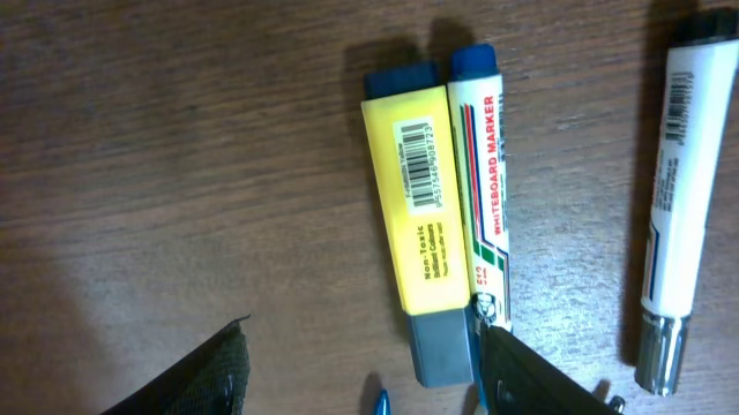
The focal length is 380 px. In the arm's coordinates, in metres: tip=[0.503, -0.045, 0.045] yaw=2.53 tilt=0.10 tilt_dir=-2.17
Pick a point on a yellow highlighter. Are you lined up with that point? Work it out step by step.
Yellow highlighter: at (422, 231)
Going straight down, the gripper lands at: (366, 252)
Offset right in the picture ≈ 0.018 m
Offset up in the picture ≈ 0.016 m
Picture right, in the arm's axes = (cos(yaw), sin(yaw)) = (cos(2.53), sin(2.53)) = (-0.819, 0.574)
Picture up, in the arm's axes = (-sin(yaw), cos(yaw)) = (-0.574, -0.819)
Move = offset right × picture right + offset up × picture up = 0.018 × (-0.819, 0.574) + 0.016 × (-0.574, -0.819) = (-0.024, -0.003) m
Target = tip + move = (0.503, -0.045) + (-0.024, -0.003) = (0.479, -0.048) m
Distance to move = √((-0.024)² + (-0.003)²) = 0.024 m
Lined up (within 0.02 m)? 0.024 ≥ 0.02, so no
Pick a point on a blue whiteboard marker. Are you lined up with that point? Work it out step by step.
Blue whiteboard marker: at (479, 173)
Going straight down, the gripper lands at: (366, 252)
Offset right in the picture ≈ 0.034 m
Offset up in the picture ≈ 0.036 m
Picture right, in the arm's axes = (cos(yaw), sin(yaw)) = (cos(2.53), sin(2.53)) = (-0.819, 0.574)
Picture up, in the arm's axes = (-sin(yaw), cos(yaw)) = (-0.574, -0.819)
Move = offset right × picture right + offset up × picture up = 0.034 × (-0.819, 0.574) + 0.036 × (-0.574, -0.819) = (-0.049, -0.010) m
Target = tip + move = (0.503, -0.045) + (-0.049, -0.010) = (0.454, -0.055) m
Distance to move = √((-0.049)² + (-0.010)²) = 0.050 m
Lined up (within 0.02 m)? 0.050 ≥ 0.02, so no
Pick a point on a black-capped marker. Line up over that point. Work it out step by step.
Black-capped marker: at (677, 183)
Going straight down, the gripper lands at: (366, 252)
Offset right in the picture ≈ 0.100 m
Offset up in the picture ≈ 0.033 m
Picture right, in the arm's axes = (cos(yaw), sin(yaw)) = (cos(2.53), sin(2.53)) = (-0.819, 0.574)
Picture up, in the arm's axes = (-sin(yaw), cos(yaw)) = (-0.574, -0.819)
Move = offset right × picture right + offset up × picture up = 0.100 × (-0.819, 0.574) + 0.033 × (-0.574, -0.819) = (-0.101, 0.030) m
Target = tip + move = (0.503, -0.045) + (-0.101, 0.030) = (0.402, -0.015) m
Distance to move = √((-0.101)² + 0.030²) = 0.105 m
Already lined up (within 0.02 m)? 0.105 ≥ 0.02, so no
